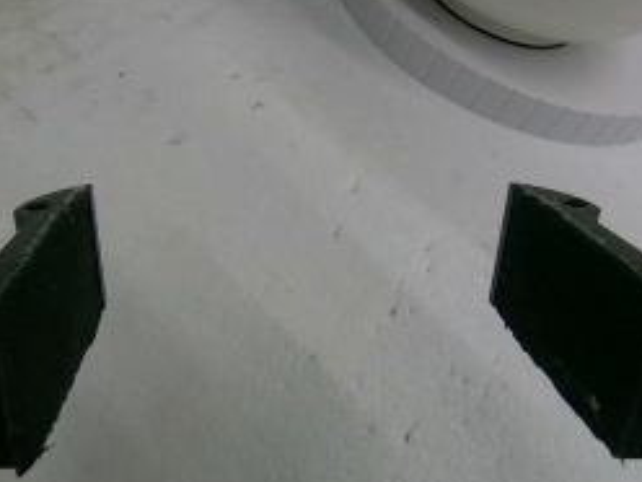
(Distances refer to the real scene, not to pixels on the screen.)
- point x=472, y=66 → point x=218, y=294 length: 5.2 inches.
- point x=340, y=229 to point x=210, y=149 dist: 1.8 inches.
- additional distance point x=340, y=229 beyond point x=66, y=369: 3.1 inches.
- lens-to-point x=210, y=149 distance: 6.5 inches.
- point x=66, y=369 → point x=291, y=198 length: 3.6 inches.
